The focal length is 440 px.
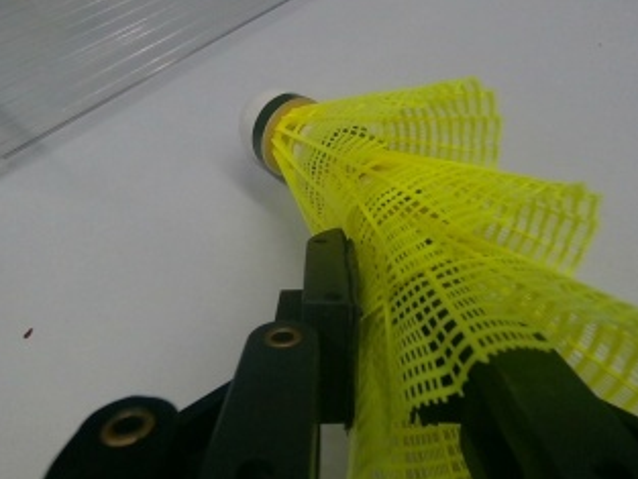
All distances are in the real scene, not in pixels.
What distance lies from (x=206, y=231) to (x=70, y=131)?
0.078 meters

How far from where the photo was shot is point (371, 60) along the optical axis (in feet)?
0.650

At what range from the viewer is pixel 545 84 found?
0.608ft

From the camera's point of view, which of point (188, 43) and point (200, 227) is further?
point (188, 43)

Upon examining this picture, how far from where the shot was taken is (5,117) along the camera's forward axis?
179mm

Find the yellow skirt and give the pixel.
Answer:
[433,198]

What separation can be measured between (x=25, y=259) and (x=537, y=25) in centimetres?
23.9

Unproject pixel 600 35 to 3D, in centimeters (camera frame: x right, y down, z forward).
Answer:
(13.5, -9.8, 20.6)

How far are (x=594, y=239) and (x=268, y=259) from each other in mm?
104

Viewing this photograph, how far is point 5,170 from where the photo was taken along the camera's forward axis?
0.164m

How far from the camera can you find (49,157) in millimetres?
167

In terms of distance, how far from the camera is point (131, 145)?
170mm

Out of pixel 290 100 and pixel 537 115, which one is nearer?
pixel 290 100

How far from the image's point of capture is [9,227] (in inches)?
5.88

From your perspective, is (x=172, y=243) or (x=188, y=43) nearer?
(x=172, y=243)

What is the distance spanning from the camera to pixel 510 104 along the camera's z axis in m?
0.178

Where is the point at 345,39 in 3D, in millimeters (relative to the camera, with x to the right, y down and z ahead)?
(13, -94, 208)

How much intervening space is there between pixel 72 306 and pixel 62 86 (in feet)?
0.358
